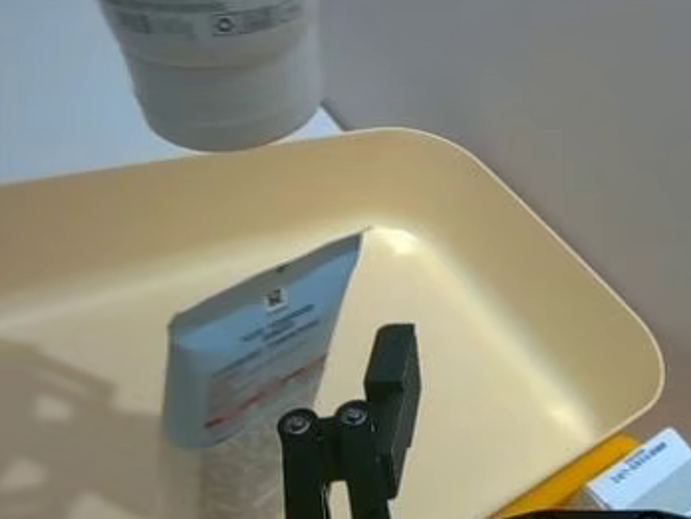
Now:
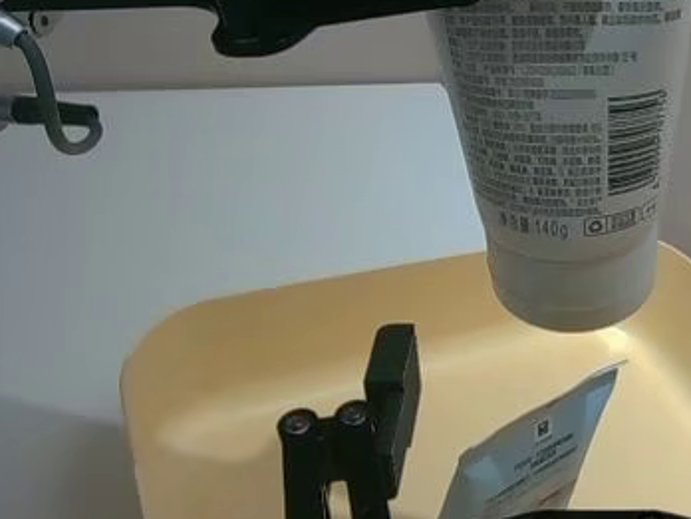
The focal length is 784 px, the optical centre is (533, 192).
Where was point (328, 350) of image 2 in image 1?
[69, 259]
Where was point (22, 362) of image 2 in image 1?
out of view
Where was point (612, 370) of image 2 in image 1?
[353, 237]
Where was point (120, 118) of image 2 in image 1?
out of view
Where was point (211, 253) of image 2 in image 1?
out of view
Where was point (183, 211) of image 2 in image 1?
out of view
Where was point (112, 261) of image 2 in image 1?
out of view
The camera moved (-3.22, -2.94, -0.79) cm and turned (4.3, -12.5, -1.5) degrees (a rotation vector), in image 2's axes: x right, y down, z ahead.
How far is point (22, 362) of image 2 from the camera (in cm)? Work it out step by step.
In image 1: out of view, so can't triangulate
Depth ≈ 41.6 cm
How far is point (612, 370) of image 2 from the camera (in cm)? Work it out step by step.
In image 1: (353, 237)
Lens distortion: small
Without the rotation = (353, 237) rotated by (-4.3, 12.5, 1.5) degrees = (525, 292)
Shift in x = 525 − 612 = -87 px
Pixels from centre = 525 − 533 = -8 px
Depth = (focal length × move right − pixels from centre × move ahead) / shift = (784 × (-3.22) − (-8) × (-0.79)) / (-87) = (-2524.48 − 6.32) / (-87) = -2530.8 / (-87) = 29.1 cm
